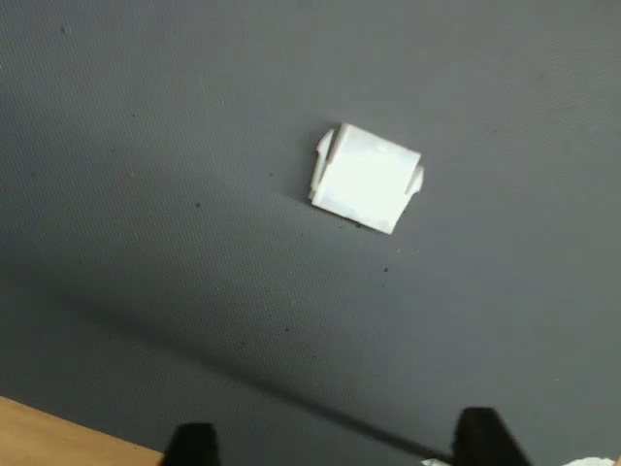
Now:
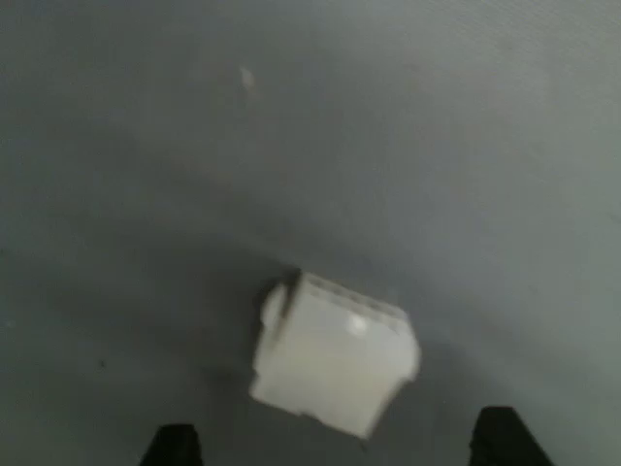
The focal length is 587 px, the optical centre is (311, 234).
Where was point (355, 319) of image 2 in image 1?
[381, 143]
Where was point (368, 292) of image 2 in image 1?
[385, 138]
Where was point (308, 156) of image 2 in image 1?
[343, 37]
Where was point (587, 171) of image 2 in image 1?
[520, 44]
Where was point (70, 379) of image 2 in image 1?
[174, 215]
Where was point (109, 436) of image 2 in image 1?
[199, 265]
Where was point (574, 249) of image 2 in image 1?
[518, 100]
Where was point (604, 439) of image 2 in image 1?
[555, 252]
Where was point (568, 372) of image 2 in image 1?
[524, 197]
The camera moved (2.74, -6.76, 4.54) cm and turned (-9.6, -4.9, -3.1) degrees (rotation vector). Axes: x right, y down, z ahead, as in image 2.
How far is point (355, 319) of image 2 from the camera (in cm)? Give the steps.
In image 1: (381, 143)
Lens distortion: small
Corrected for the turn = (381, 143) rotated by (9.6, 4.9, 3.1) degrees = (445, 42)
Parallax in y = 42 − 319 = -277 px
Pixels from centre = 42 − 234 = -192 px
Depth = (focal length × move down − pixels from centre × move ahead) ÷ parallax = (587 × (-6.76) − (-192) × 4.54) ÷ (-277) = (-3968.12 − (-871.68)) ÷ (-277) = -3096.44 ÷ (-277) = 11.2 cm
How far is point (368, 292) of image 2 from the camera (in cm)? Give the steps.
In image 1: (385, 138)
Lens distortion: small
Corrected for the turn = (385, 138) rotated by (9.6, 4.9, 3.1) degrees = (449, 37)
Parallax in y = 37 − 292 = -255 px
Pixels from centre = 37 − 234 = -197 px
Depth = (focal length × move down − pixels from centre × move ahead) ÷ parallax = (587 × (-6.76) − (-197) × 4.54) ÷ (-255) = (-3968.12 − (-894.38)) ÷ (-255) = -3073.74 ÷ (-255) = 12.1 cm
